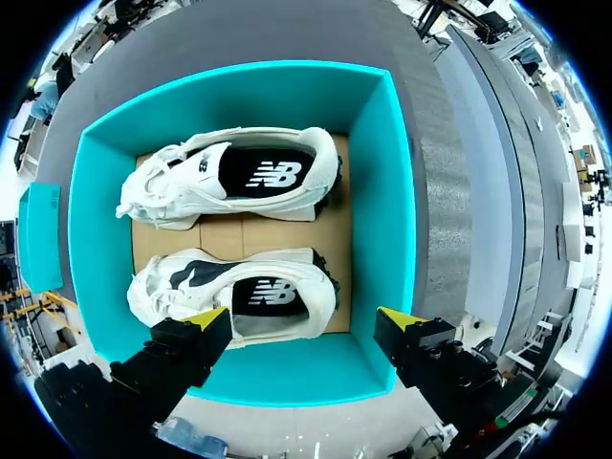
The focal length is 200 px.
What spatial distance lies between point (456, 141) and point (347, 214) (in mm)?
288

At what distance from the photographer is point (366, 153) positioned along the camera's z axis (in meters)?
0.198

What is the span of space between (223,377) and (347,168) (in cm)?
29.7

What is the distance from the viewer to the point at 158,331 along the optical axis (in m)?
0.060

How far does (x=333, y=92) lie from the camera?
16.1 centimetres

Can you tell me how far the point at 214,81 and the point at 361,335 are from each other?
313 mm

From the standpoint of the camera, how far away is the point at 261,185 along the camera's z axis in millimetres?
210

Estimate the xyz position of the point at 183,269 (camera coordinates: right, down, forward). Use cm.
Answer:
(-13.9, 4.0, 19.9)

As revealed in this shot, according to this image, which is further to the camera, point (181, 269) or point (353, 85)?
point (181, 269)

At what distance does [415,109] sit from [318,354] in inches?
16.37

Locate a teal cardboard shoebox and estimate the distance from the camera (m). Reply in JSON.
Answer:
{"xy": [382, 190], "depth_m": 0.170}

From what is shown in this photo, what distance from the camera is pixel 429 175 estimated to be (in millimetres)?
276

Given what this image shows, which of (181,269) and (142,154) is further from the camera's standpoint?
(142,154)

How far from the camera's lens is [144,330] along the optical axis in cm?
20.9

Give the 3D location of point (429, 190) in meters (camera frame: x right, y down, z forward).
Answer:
(0.203, -0.071, 0.277)

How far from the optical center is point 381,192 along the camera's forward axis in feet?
0.562

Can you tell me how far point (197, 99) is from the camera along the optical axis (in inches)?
5.89
